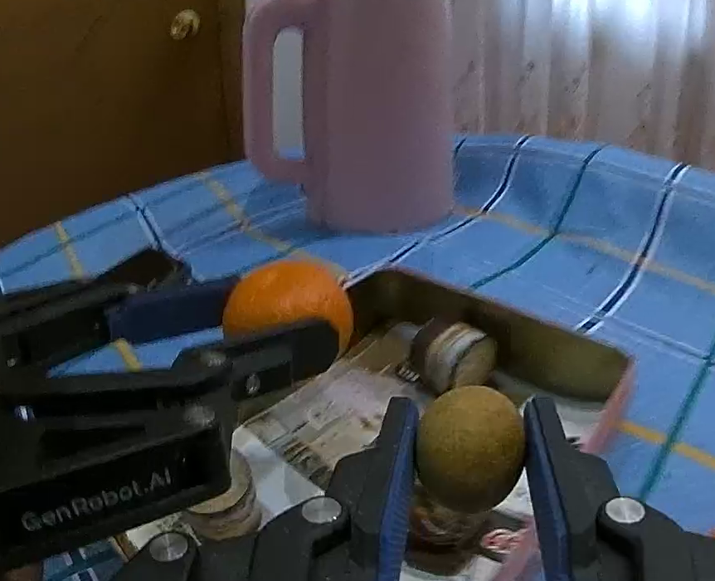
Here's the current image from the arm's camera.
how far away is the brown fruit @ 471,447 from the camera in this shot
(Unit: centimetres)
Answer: 10.2 cm
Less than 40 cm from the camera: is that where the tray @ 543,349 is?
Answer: yes
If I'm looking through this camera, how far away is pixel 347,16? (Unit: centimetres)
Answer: 35.2 cm
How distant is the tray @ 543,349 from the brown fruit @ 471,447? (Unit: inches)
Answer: 5.7 in
